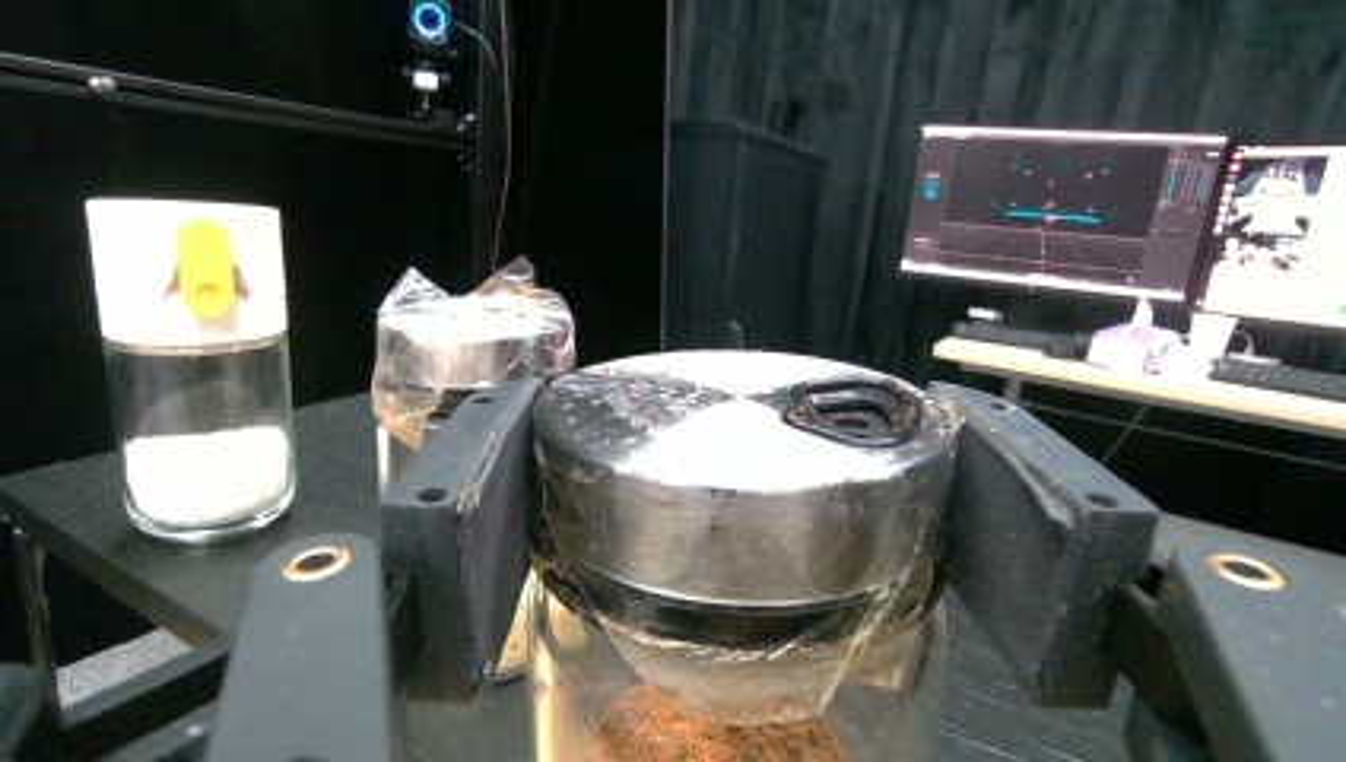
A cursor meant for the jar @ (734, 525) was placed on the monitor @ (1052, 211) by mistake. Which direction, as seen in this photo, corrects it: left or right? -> left
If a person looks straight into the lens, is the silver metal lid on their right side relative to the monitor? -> yes
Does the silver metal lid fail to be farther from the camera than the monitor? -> yes
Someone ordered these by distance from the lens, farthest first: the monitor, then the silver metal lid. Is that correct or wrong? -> correct
